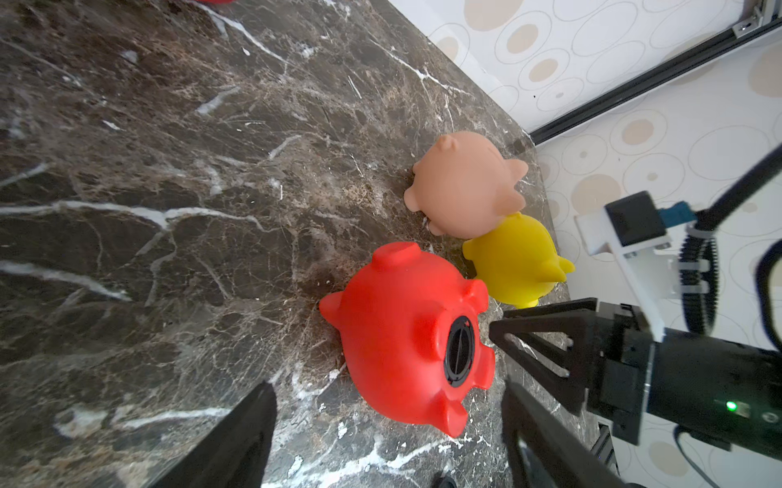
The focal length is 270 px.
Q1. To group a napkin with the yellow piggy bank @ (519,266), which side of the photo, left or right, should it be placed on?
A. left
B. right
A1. B

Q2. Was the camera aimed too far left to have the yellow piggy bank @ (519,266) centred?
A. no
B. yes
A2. B

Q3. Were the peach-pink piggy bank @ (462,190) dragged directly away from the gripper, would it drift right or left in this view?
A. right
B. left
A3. A

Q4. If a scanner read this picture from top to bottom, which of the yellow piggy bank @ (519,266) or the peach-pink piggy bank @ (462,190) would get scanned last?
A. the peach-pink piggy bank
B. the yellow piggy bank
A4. B

